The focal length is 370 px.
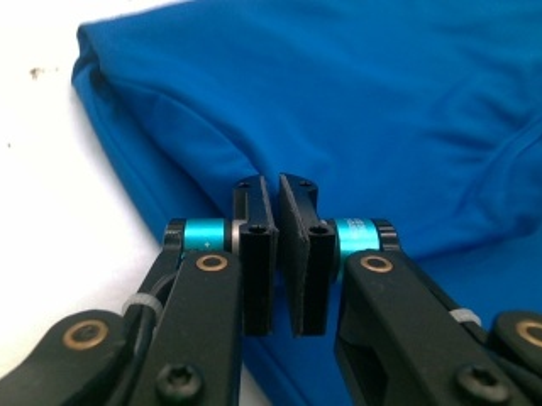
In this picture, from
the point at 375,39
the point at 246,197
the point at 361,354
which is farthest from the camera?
the point at 375,39

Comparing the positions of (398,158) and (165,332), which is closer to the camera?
(165,332)

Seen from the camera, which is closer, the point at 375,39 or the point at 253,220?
the point at 253,220

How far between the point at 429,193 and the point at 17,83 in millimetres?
183

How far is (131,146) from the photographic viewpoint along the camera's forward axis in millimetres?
132

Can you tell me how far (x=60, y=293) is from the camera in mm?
107

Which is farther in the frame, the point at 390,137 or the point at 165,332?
the point at 390,137

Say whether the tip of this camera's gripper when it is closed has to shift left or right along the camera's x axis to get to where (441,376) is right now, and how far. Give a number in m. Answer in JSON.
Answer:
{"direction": "right", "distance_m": 0.023}

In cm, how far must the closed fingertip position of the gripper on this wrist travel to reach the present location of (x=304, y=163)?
4.2

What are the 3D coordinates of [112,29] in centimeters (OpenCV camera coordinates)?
(-7.1, -7.8, 15.8)

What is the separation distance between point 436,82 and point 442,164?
0.06 m

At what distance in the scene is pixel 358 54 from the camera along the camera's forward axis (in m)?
0.20

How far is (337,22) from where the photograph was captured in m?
0.21

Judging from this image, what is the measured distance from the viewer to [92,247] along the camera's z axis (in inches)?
4.63

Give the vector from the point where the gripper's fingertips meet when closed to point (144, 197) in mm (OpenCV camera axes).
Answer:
(-41, -9, 3)

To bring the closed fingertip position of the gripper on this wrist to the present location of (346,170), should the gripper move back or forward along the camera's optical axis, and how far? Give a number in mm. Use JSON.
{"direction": "forward", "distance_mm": 38}

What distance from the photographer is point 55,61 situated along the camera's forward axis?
164 millimetres

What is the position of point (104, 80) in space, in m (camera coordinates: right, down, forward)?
(-0.070, -0.051, 0.148)

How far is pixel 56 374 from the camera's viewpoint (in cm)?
4.8

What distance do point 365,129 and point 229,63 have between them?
0.07 meters

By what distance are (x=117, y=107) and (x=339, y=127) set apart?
0.10 meters

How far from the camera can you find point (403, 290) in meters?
0.07

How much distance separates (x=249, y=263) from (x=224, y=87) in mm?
104

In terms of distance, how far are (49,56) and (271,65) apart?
106 millimetres

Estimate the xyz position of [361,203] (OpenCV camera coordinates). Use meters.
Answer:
(0.034, 0.000, 0.143)

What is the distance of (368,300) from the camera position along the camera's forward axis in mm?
66

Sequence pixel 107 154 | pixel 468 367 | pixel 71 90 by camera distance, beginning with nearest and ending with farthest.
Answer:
pixel 468 367
pixel 107 154
pixel 71 90
